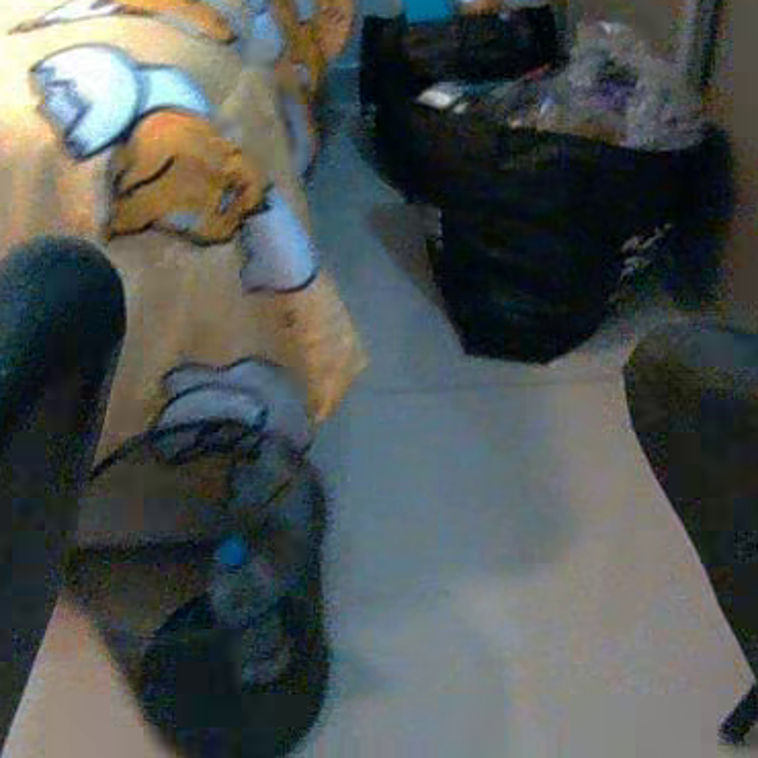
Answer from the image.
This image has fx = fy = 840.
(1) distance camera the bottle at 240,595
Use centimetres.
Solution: 78.5 cm
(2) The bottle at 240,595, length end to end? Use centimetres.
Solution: 13.7 cm
